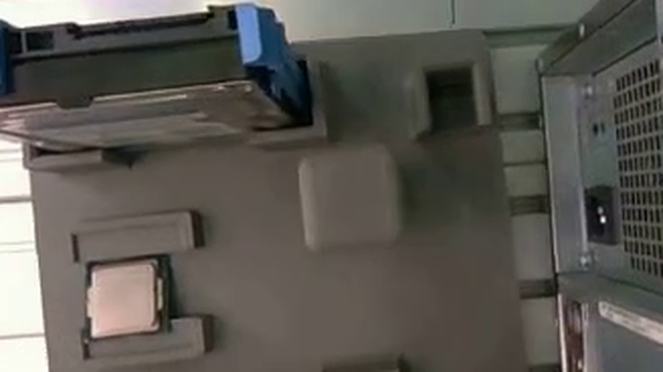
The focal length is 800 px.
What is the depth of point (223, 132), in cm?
33.8
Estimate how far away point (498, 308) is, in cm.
37.0
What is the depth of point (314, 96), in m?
0.335
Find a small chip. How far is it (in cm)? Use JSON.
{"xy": [124, 290], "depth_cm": 35.6}
